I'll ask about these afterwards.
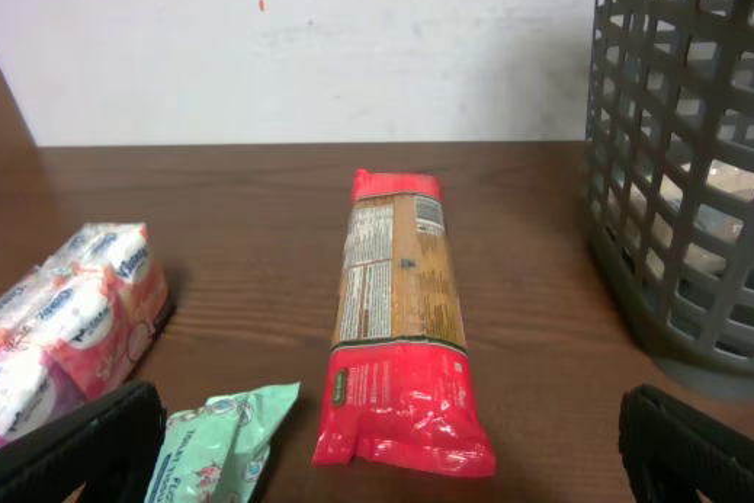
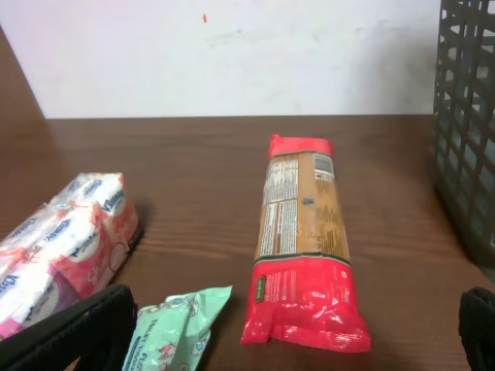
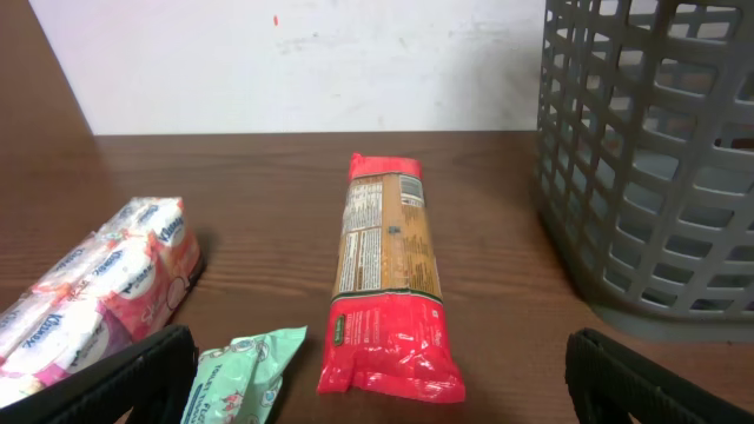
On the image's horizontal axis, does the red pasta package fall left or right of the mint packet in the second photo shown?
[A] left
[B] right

[B] right

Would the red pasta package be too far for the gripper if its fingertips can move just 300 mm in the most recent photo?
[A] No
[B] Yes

[A] No

